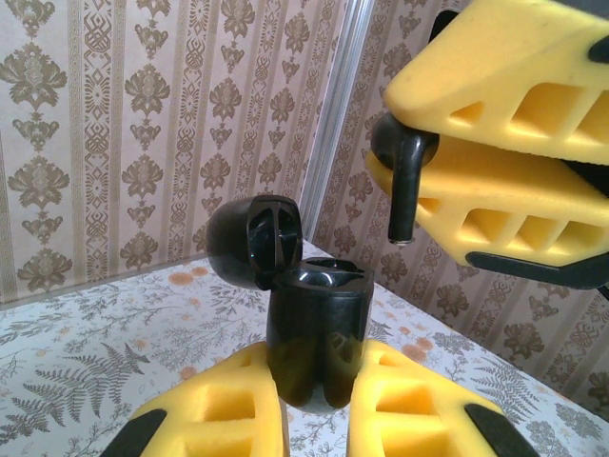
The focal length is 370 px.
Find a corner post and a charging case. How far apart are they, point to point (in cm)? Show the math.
Corner post: pixel (335, 115), depth ≈ 84.3 cm
Charging case: pixel (317, 333), depth ≈ 6.6 cm
Offset across the image ≈ 28.3 cm
Depth offset = 84.3 − 6.6 = 77.7 cm
Distance = √(offset across the image² + depth offset²) = √(28.3² + 77.7²) = 82.7 cm
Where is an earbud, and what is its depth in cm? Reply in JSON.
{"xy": [404, 187], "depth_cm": 8.2}
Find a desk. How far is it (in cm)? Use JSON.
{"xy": [86, 324], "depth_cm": 49.7}
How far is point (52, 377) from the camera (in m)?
0.413
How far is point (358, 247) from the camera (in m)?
0.884
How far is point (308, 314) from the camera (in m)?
0.066
